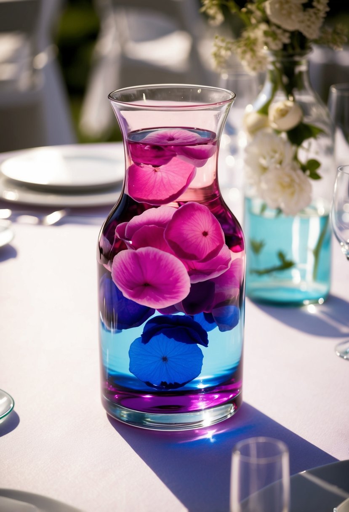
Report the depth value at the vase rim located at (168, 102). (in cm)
59.9

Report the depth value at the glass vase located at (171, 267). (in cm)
55.9

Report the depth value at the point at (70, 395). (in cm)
62.5

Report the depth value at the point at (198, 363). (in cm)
57.5

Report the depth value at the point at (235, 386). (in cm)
59.6

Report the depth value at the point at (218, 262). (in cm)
57.2

